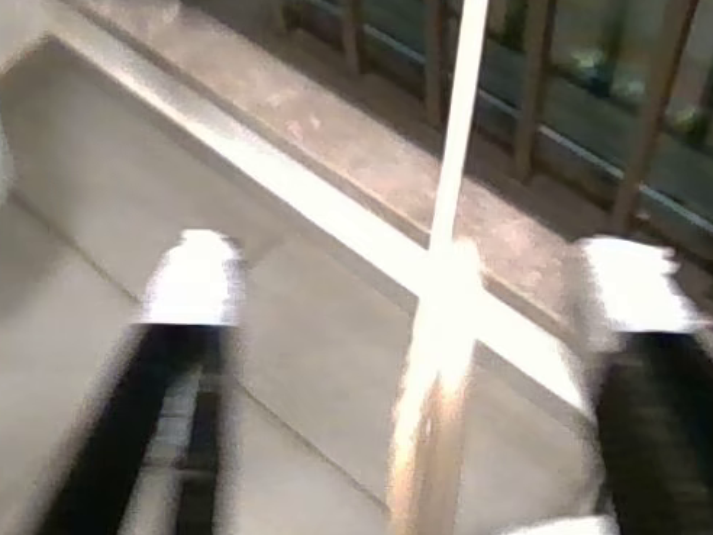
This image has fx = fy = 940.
For this image, determine the depth of the spot at <544, 290>. In m, please. Reply in plain English.
About 1.07 meters.

How far from the camera would you say the spot at <645, 181> is? In m, please. Reply in plain English.
Close to 1.00 meters.

the depth at the spot at <263, 61>? In m, please. Reply in plain English.
The camera is 1.31 meters from the spot at <263, 61>.

Let me know how far beyond the spot at <244, 89> the spot at <36, 219> sits along the viewing direction. In m, please. Reply in plain English.
0.30 meters.

How far back from the lens is the spot at <297, 129>? In m, please. Reply in plain English.
Its depth is about 1.25 meters.

Please report the distance between the lens and the spot at <51, 387>. In m, please. Reply in plain English.
Roughly 1.43 meters from the viewpoint.

